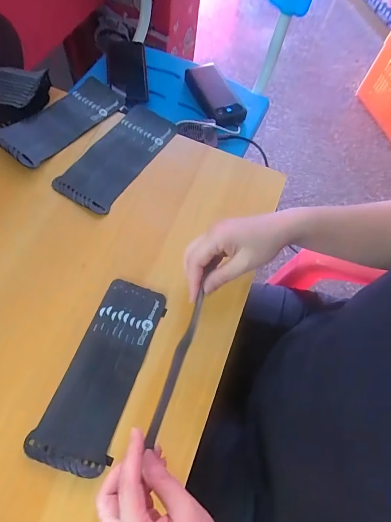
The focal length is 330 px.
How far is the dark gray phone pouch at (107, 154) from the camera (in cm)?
47.1
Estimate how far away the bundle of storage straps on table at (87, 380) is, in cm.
36.7
